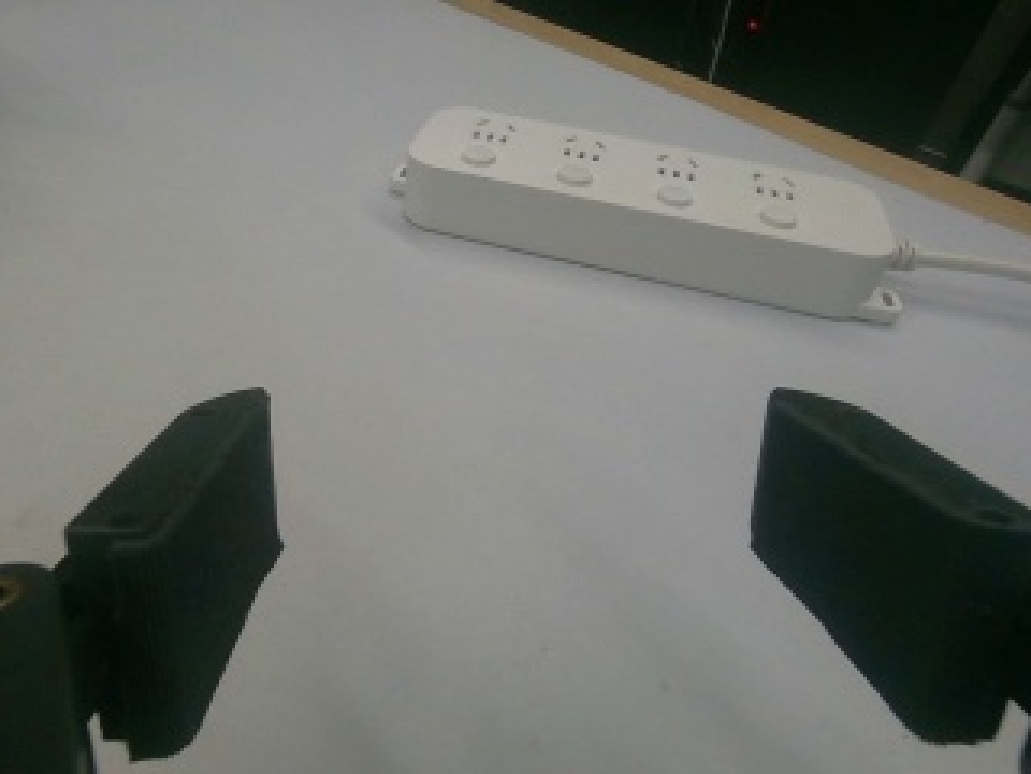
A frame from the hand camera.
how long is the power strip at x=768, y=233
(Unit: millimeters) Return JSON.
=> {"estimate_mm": 193}
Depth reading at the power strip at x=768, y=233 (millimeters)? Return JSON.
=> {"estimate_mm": 271}
